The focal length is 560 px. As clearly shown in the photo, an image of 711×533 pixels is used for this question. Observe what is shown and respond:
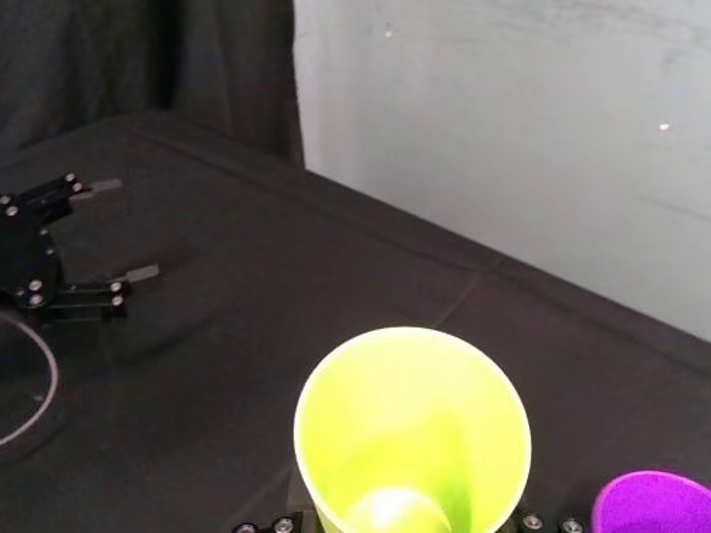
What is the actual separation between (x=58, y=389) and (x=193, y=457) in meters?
0.127

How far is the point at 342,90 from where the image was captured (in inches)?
36.24

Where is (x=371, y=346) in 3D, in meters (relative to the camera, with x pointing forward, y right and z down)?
(0.156, 0.004, 0.023)

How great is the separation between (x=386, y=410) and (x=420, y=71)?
0.708m

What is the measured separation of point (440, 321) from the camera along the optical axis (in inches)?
17.57

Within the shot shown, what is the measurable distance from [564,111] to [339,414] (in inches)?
24.47

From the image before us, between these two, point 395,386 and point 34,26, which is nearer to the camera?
point 395,386

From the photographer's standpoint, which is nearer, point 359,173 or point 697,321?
point 697,321

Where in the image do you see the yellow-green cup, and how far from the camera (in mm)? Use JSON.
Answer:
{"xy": [412, 438], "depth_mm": 175}

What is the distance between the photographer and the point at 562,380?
1.288 feet

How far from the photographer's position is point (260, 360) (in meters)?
0.421

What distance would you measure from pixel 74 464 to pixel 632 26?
2.118 feet

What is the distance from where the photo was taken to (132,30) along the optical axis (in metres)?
0.780

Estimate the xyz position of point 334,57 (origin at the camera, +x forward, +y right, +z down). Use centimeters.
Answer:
(89.9, -3.3, -32.7)

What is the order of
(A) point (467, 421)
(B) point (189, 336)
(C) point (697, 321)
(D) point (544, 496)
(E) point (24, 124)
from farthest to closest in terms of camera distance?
(E) point (24, 124), (C) point (697, 321), (B) point (189, 336), (D) point (544, 496), (A) point (467, 421)

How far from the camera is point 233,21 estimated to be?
0.784 m

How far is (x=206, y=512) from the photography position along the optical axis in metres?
0.326

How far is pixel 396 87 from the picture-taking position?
0.842 meters
